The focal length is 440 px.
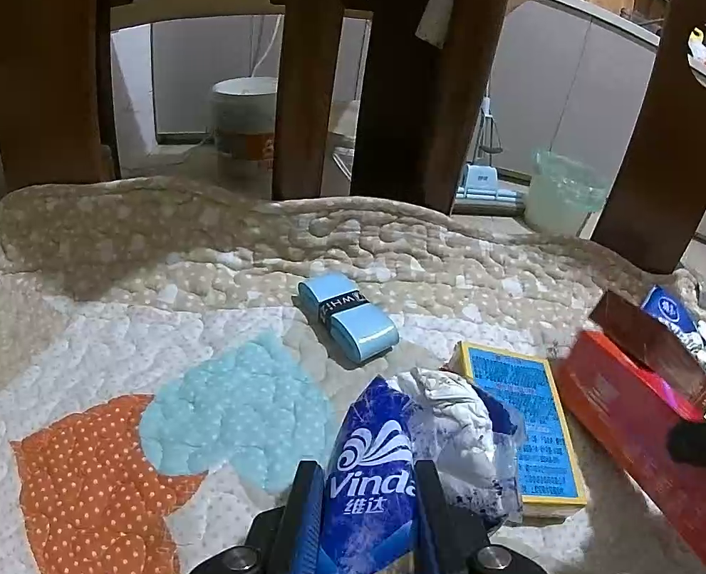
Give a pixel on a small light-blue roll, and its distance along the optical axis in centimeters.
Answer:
[346, 319], 22.9 centimeters

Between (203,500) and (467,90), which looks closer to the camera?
(203,500)

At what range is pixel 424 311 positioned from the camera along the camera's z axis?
262 millimetres

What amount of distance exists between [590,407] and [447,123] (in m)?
0.186

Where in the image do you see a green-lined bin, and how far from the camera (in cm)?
(563,190), 117.4 cm

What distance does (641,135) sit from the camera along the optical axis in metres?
0.254

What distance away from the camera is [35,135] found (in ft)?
0.778

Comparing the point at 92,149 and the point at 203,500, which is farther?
the point at 92,149

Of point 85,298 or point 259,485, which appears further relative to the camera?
point 85,298

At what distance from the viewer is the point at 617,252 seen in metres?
0.312

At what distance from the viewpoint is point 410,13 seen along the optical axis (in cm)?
24.1

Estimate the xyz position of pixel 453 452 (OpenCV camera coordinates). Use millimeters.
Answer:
(28, 45, 113)

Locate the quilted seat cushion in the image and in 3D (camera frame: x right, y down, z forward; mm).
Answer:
[15, 351], at (-204, 28, 205)

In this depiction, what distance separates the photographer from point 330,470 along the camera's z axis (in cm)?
11.4

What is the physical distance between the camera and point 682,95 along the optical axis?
8.98 inches

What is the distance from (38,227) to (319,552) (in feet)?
0.998

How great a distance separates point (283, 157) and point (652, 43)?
1.641 meters

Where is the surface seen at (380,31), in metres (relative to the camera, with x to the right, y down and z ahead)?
(0.017, -0.173, 0.258)

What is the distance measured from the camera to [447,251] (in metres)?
0.296

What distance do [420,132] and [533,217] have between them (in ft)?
3.796
